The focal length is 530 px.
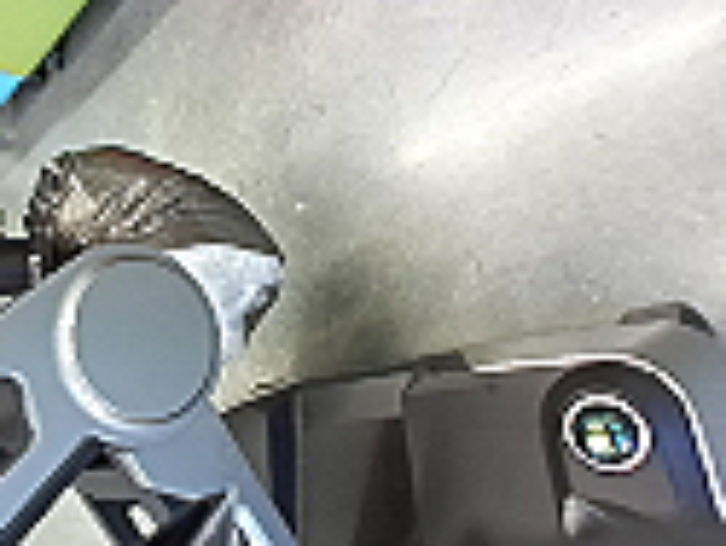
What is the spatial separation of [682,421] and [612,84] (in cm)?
45.9

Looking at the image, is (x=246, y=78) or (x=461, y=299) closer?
(x=461, y=299)

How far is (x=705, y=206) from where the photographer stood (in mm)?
598

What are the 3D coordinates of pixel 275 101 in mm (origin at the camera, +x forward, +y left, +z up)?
(987, 166, 326)

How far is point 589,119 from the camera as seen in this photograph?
673 millimetres

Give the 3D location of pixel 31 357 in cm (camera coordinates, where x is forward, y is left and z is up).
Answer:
(27.7, 18.2, -4.7)

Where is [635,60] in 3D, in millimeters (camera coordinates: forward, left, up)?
(649, -326, 255)

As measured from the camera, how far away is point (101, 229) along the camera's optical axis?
0.543 meters

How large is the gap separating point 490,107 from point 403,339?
1.175 ft

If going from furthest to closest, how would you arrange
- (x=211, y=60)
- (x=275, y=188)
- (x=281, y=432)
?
(x=211, y=60) > (x=275, y=188) > (x=281, y=432)

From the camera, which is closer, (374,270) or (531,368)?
(531,368)

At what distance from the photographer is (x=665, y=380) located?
36.7 cm

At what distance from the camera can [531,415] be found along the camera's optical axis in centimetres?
42.0

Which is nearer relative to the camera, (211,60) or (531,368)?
(531,368)

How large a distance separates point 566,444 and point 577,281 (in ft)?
1.037

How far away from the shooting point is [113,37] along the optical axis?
4.582 feet

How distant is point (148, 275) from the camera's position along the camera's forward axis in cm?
33.4

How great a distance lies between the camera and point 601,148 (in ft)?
2.174

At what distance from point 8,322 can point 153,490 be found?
0.129 meters

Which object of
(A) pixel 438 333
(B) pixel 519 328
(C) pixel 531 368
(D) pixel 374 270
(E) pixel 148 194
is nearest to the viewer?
(C) pixel 531 368

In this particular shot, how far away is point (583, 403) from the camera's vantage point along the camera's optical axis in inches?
15.22

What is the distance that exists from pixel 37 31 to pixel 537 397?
156.0 centimetres

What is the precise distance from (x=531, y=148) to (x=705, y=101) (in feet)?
0.626
